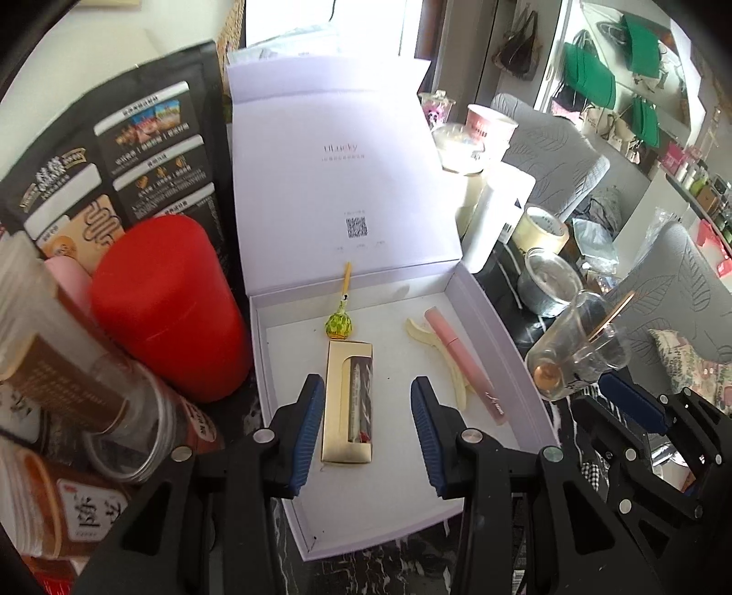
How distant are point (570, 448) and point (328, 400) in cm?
27.7

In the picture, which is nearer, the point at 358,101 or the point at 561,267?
the point at 358,101

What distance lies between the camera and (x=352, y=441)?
0.186 metres

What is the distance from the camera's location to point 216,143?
0.622 ft

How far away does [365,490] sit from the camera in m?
0.202

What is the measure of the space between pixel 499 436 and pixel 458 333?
0.396 feet

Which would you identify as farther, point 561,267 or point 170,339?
point 561,267

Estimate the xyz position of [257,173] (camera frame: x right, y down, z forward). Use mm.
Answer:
(-103, -132, 234)

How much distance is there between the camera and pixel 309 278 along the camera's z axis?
24.9 centimetres

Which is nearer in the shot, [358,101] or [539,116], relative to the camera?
[358,101]

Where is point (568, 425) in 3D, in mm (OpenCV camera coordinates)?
(236, 134, 242)

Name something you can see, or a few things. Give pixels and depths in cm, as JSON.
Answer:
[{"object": "raised lid", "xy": [339, 183], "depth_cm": 25.3}, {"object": "open white box", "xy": [494, 316], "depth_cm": 25.2}]

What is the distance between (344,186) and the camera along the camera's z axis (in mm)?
254

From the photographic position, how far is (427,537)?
0.589 feet

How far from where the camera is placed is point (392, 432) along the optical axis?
233 mm

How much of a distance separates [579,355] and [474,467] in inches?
7.87

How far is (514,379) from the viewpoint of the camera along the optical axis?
0.765ft

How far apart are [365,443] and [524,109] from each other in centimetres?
85.9
